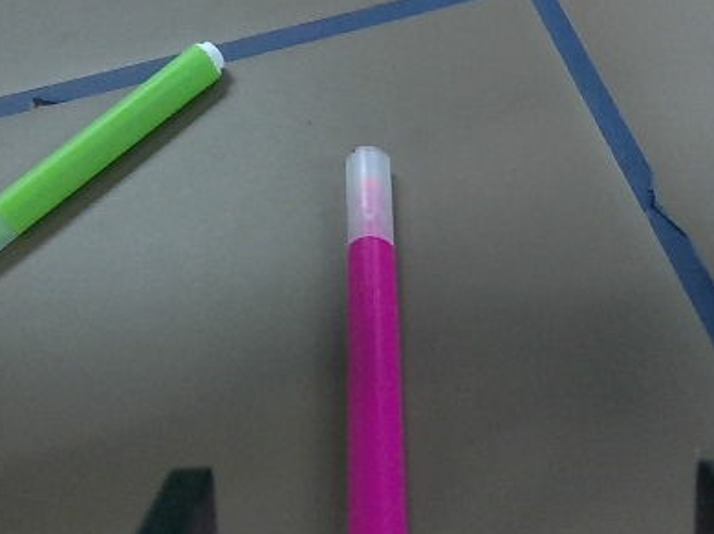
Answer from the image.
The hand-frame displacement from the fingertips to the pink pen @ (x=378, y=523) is 1.5 cm to the left, 4.1 cm down and 6.5 cm forward.
